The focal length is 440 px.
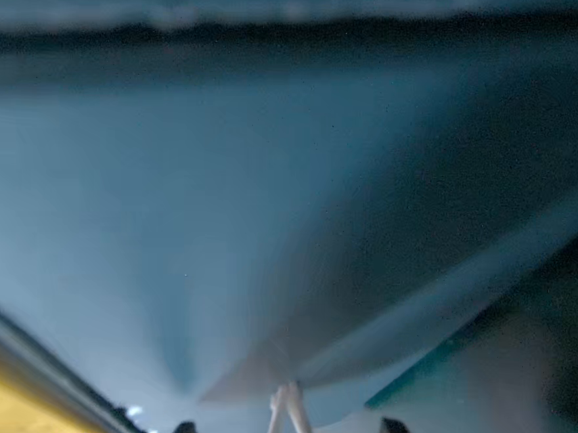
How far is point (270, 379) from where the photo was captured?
0.101 metres

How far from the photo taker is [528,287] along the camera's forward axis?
84mm

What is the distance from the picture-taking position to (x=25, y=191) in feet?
0.121

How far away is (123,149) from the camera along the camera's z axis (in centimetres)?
3.6

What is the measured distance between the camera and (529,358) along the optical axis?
0.086m
